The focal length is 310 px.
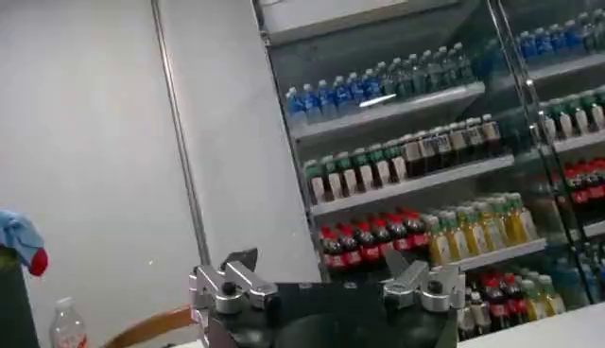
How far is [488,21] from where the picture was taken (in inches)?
50.30

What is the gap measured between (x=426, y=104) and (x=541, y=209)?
625mm

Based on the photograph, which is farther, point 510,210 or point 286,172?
point 286,172

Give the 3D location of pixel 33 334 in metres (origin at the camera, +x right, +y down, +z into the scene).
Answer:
(-0.700, 0.405, 0.806)

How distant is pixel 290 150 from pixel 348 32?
2.126 ft

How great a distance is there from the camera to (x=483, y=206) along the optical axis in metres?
1.291

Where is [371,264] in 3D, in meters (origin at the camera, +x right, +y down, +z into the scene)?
(0.274, 0.350, 1.266)

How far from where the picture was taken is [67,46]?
6.516 feet

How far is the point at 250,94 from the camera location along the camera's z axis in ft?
6.404

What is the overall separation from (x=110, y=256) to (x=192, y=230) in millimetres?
509

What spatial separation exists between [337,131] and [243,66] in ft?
3.026

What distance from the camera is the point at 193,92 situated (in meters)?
1.949

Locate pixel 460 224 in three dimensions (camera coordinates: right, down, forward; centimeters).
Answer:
(65.5, 19.4, 129.2)

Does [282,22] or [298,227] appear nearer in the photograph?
[282,22]

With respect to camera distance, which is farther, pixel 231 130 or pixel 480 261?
pixel 231 130

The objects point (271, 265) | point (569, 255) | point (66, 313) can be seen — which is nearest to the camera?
point (66, 313)

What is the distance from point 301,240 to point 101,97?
1.527 metres

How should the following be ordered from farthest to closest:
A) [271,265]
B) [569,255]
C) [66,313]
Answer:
[271,265] > [569,255] > [66,313]

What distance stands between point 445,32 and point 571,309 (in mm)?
1319

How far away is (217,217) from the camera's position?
185.1 cm

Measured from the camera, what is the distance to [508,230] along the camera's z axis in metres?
1.291

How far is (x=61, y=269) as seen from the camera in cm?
181.7

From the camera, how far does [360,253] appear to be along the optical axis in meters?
1.260
